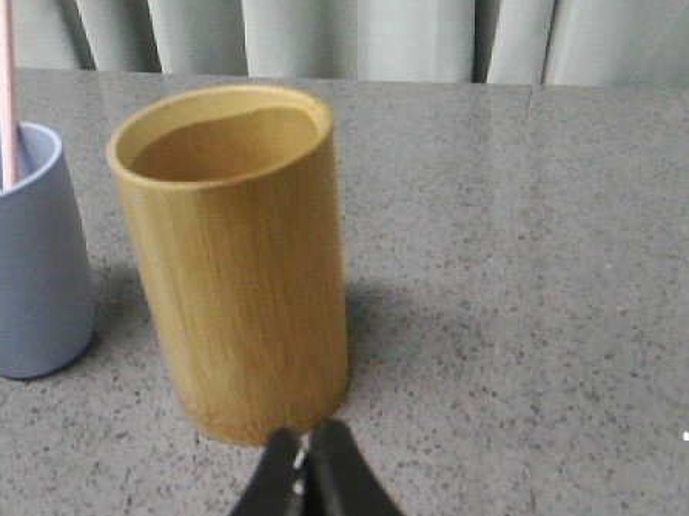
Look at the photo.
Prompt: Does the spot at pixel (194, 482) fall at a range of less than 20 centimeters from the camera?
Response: no

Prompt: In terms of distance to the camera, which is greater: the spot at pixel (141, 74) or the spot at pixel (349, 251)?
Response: spot at pixel (141, 74)

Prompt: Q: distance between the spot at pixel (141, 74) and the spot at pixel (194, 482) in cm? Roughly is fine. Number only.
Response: 45

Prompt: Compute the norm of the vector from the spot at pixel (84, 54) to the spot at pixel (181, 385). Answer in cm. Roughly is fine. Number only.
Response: 48

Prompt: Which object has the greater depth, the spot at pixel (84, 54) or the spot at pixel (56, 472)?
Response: spot at pixel (84, 54)

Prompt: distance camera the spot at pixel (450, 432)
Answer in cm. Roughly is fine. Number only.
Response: 32

